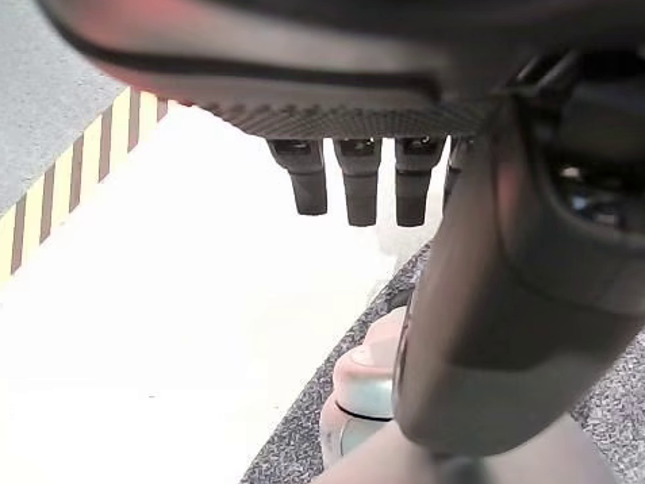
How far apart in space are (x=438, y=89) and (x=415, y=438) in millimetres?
86

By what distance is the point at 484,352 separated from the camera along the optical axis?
0.225ft

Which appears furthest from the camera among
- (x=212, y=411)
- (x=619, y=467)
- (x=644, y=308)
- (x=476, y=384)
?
(x=212, y=411)

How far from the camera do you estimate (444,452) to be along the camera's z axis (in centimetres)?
10.4

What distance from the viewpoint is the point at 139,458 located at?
573 millimetres

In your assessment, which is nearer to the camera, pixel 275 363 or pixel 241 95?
pixel 241 95

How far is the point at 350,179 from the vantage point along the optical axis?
181mm

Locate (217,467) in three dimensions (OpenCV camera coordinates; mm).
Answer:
(-133, 290, 549)

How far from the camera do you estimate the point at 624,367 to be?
1.475 feet

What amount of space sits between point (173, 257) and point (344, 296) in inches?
9.72

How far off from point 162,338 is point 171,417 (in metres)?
0.103

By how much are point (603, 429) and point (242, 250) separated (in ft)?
1.653

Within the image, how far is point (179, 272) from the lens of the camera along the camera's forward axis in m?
0.599

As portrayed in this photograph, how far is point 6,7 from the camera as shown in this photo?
0.728m

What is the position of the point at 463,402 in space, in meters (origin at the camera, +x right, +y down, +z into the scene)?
(0.029, 0.033, 0.082)

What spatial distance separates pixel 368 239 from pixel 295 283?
0.114 meters

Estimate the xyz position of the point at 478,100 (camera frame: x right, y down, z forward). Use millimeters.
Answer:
(23, -21, 59)

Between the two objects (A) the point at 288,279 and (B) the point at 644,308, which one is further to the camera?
(A) the point at 288,279

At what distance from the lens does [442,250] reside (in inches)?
2.76

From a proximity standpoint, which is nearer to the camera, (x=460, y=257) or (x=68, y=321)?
(x=460, y=257)

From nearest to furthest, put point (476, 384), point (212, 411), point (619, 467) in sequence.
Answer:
1. point (476, 384)
2. point (619, 467)
3. point (212, 411)

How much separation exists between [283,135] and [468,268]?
5.1cm

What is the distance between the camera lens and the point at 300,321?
551 millimetres
